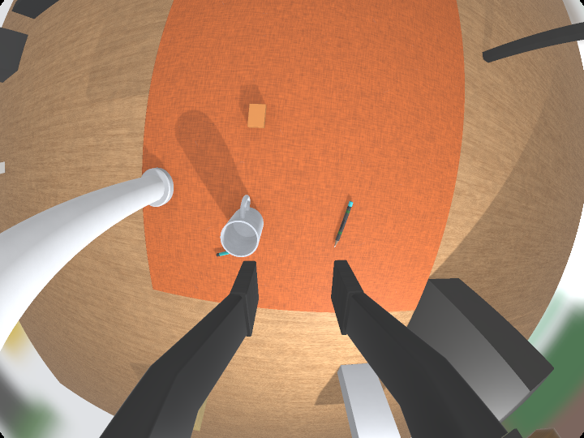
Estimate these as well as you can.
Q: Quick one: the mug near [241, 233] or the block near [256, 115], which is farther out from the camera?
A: mug
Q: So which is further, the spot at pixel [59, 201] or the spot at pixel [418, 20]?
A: spot at pixel [59, 201]
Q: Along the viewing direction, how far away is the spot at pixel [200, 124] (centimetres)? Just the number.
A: 42.8
